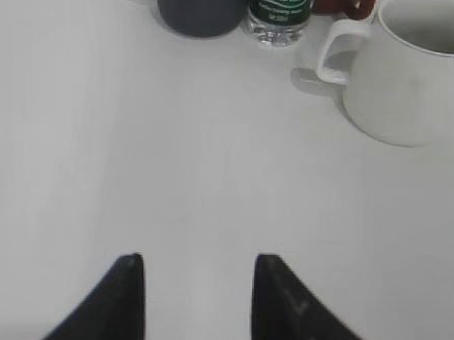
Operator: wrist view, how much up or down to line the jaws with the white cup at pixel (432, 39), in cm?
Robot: Estimate: 1.3 cm up.
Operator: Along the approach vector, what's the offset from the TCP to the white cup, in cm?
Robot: The white cup: 31.7 cm.
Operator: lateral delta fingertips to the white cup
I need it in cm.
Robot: 19.5 cm right, approximately.
